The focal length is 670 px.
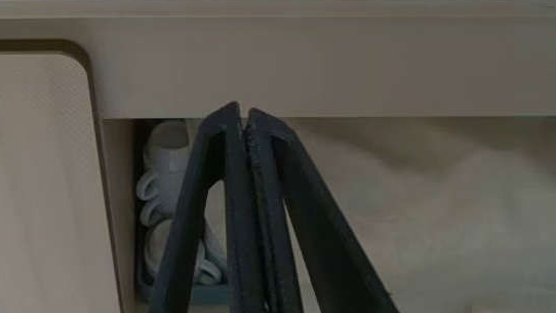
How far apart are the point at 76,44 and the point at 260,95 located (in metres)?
0.130

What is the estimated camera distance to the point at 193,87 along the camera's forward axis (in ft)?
1.499

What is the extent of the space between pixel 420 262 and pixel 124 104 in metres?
0.441

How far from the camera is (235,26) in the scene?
1.382 feet

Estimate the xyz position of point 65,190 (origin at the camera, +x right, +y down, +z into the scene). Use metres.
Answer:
(-0.165, 0.026, 0.499)

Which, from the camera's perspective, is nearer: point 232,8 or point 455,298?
point 232,8

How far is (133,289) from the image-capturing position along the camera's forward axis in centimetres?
75.5

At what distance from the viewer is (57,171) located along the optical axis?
0.484 m

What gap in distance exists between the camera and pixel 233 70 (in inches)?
17.69

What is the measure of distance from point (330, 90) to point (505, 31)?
116 mm

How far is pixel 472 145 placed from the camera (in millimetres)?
743

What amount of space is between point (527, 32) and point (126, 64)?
0.853 feet

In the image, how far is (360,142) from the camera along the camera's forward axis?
29.97 inches

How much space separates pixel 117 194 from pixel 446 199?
0.362 m

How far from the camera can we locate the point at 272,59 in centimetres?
44.5

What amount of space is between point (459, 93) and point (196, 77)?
0.185 m

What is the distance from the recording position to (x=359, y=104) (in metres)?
0.486

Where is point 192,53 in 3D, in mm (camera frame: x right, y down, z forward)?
(-57, -68, 435)

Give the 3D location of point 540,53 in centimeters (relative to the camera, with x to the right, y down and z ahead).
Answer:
(17.1, -6.8, 46.9)
